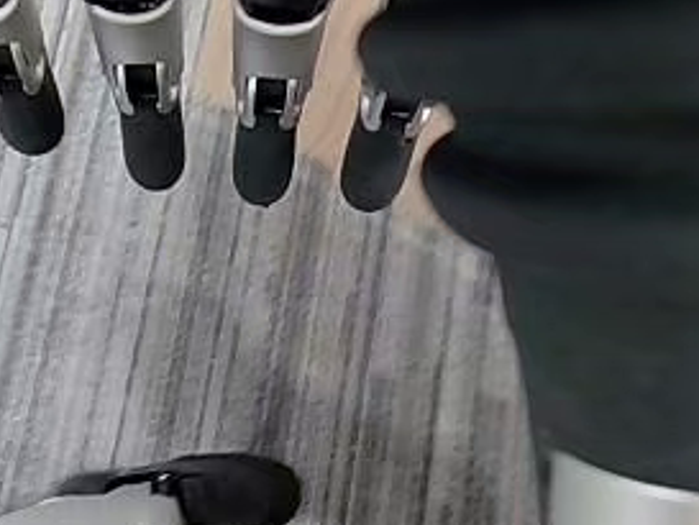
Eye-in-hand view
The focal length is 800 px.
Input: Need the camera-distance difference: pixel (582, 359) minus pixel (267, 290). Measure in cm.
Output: -57.3
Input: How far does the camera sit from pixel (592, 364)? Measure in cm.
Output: 6.5
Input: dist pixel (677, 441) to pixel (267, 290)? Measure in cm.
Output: 58.1
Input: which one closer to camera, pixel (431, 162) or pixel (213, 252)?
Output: pixel (431, 162)
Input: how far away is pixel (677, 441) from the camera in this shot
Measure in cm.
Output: 6.4
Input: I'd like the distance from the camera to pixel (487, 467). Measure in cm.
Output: 65.4
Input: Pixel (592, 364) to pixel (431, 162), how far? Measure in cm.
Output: 2.1
